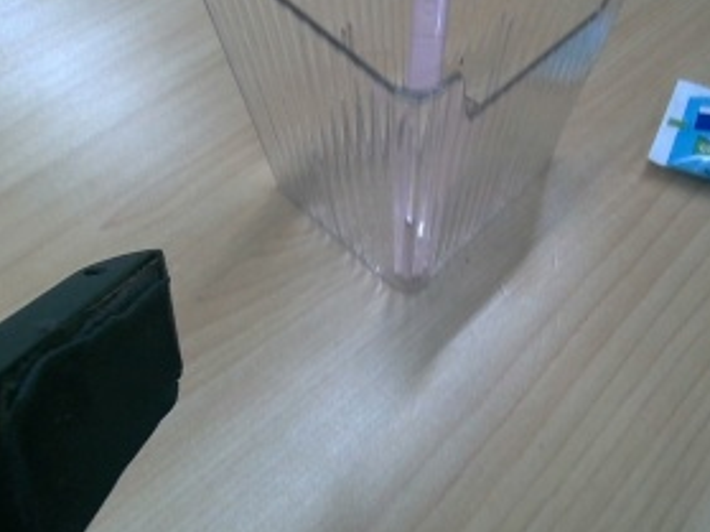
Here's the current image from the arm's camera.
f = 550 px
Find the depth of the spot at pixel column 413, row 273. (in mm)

About 205 mm.

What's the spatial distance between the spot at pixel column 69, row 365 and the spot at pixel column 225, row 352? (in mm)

I get 145 mm.

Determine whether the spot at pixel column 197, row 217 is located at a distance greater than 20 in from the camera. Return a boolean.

False

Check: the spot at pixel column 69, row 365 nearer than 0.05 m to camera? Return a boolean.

False

